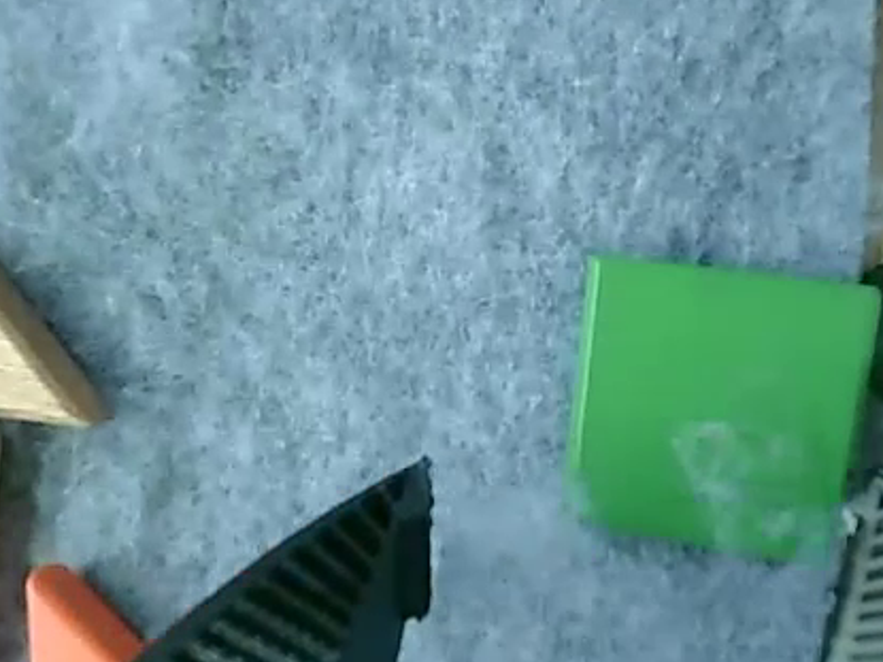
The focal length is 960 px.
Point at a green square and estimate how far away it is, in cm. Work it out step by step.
Pixel: (724, 403)
Endpoints: (577, 393), (860, 427)
Span in pixels = sqrt((860 - 577)**2 + (427 - 393)**2) = 285 px
Actual span ~ 3.4 cm
Depth = focal length * actual span / span in pixels = 960 * 3.4 / 285 = 11.5 cm
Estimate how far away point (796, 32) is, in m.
0.113
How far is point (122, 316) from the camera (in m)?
0.133
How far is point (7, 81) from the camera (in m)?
0.132
